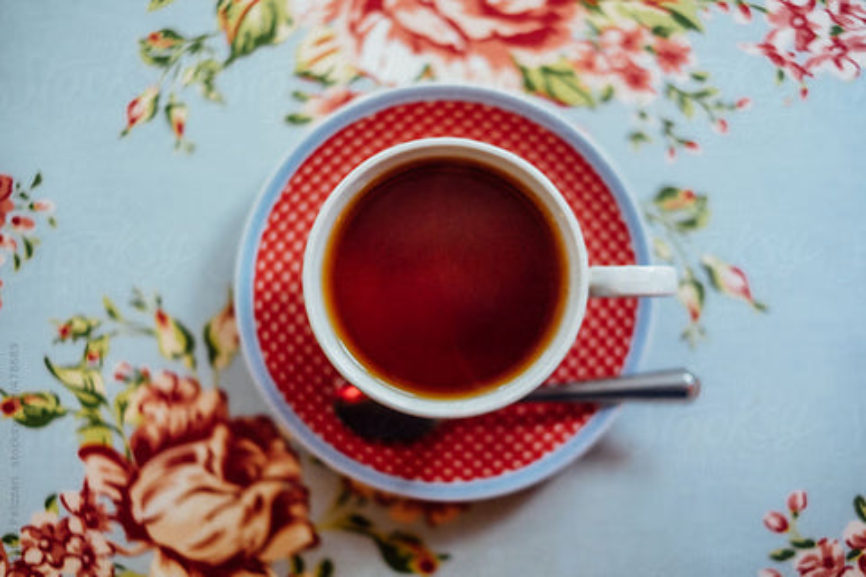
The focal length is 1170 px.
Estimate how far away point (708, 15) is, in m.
0.45
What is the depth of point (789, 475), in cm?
43.5
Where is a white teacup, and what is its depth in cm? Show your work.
Position in the image: (441, 307)
Opposite edges: (304, 278), (675, 282)
Size in pixels = √((675 − 304)² + (282 − 278)²) = 371 px
Physical size ≈ 12.3 cm
Distance from the camera = focal length × physical size / size in pixels = 1170 × 12.3 / 371 = 38.8 cm
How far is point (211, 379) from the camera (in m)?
0.43
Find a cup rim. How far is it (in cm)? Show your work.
Position in the image: (507, 386)
Opposite edges: (305, 249), (583, 311)
Size in pixels = √((583 − 305)² + (311 − 249)²) = 285 px
Physical size ≈ 9.0 cm
Distance from the camera = focal length × physical size / size in pixels = 1170 × 9.0 / 285 = 36.9 cm
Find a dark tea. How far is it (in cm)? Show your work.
Position in the image: (444, 278)
Opposite edges: (325, 271), (565, 287)
Size in pixels = √((565 − 325)² + (287 − 271)²) = 241 px
Physical size ≈ 8.2 cm
Distance from the camera = focal length × physical size / size in pixels = 1170 × 8.2 / 241 = 39.8 cm
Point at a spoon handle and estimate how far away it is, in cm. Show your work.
Position in the image: (623, 388)
Opposite edges: (524, 397), (699, 383)
Size in pixels = √((699 − 524)² + (397 − 383)²) = 176 px
Physical size ≈ 5.9 cm
Distance from the camera = focal length × physical size / size in pixels = 1170 × 5.9 / 176 = 39.2 cm
